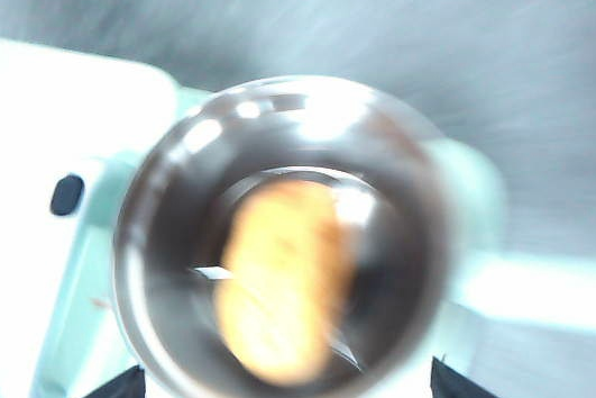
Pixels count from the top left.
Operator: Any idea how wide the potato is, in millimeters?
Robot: 58
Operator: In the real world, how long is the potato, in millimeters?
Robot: 90
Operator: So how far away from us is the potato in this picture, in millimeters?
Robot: 215
